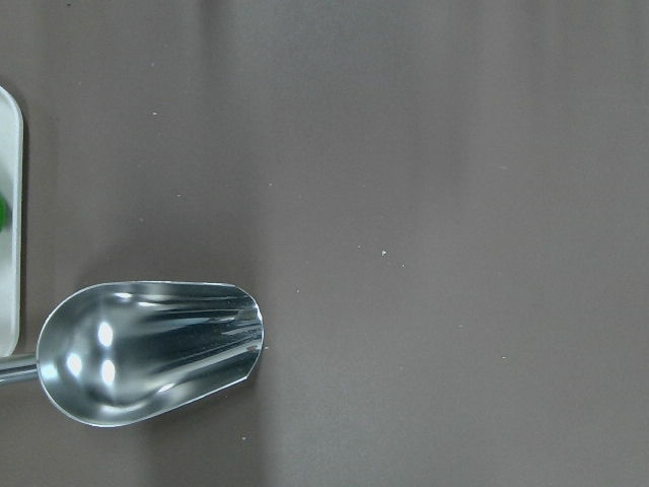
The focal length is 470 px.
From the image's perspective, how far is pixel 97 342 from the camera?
332 millimetres

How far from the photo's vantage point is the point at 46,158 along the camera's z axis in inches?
14.05

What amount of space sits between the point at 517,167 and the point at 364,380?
199 mm

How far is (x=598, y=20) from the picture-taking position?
352mm

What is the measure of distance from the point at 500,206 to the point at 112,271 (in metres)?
0.300

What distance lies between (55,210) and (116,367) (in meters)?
0.130

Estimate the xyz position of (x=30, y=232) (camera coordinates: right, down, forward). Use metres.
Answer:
(-0.226, -0.007, 0.358)

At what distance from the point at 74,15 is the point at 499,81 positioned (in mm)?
326

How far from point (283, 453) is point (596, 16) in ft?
1.337

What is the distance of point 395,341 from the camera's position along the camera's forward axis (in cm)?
35.7

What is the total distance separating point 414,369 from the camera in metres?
0.357

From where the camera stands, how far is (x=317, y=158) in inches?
14.00

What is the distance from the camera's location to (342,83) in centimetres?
35.4

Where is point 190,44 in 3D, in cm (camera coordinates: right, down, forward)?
(-10.3, -15.0, 35.5)

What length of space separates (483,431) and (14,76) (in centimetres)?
44.9

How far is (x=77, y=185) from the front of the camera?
0.357 m

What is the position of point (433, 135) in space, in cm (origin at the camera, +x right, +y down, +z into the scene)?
(8.1, -8.1, 35.4)

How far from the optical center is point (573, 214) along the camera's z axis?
0.354 metres
